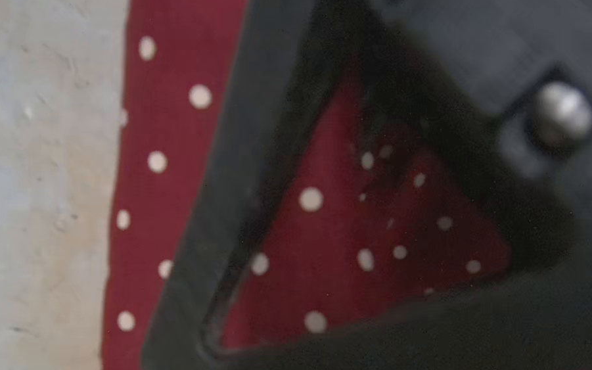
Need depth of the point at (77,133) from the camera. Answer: Close to 4.1 in.
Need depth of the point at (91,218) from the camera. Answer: Close to 4.0 in.
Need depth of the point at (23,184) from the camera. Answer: Close to 3.8 in.
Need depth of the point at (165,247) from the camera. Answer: Close to 2.7 in.
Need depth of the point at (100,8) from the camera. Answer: Close to 4.4 in.
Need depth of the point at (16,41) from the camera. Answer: Close to 4.1 in.
